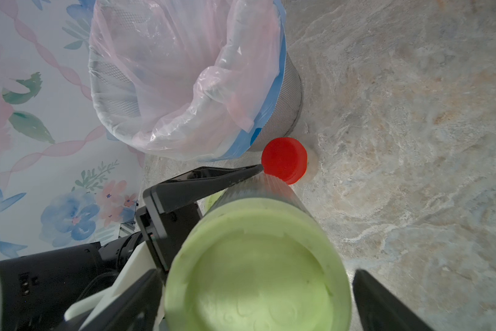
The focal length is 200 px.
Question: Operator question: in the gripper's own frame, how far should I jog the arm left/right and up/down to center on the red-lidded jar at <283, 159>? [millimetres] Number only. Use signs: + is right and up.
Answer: [34, -47]

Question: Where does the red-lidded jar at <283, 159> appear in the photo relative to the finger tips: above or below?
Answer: above

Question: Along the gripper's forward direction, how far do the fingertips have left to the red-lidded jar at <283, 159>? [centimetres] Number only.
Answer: 22.2

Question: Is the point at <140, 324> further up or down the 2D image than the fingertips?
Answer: down

